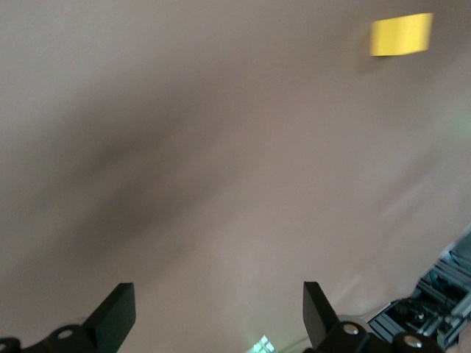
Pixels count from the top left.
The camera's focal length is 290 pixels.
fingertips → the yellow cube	43 cm
